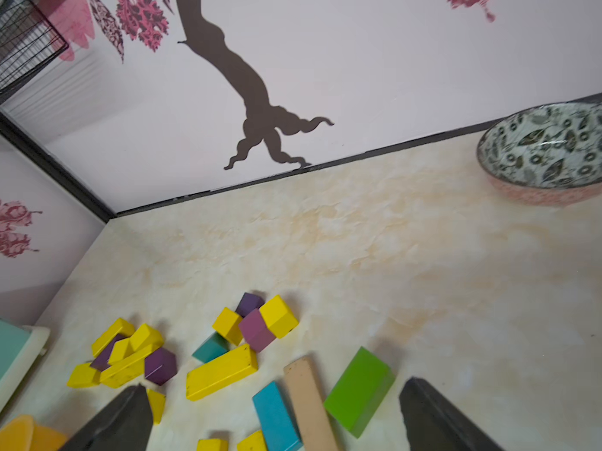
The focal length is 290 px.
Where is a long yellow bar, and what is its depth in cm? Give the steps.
Position in the image: (221, 370)
Opposite edges: (186, 391), (256, 354)
Size in pixels = sqrt((256 - 186)**2 + (391 - 354)**2) = 79 px
Actual size ~ 9.5 cm
Distance from the camera = focal length * actual size / size in pixels = 290 * 9.5 / 79 = 34.9 cm
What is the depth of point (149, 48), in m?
0.493
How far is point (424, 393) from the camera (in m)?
0.086
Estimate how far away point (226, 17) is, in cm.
43.7
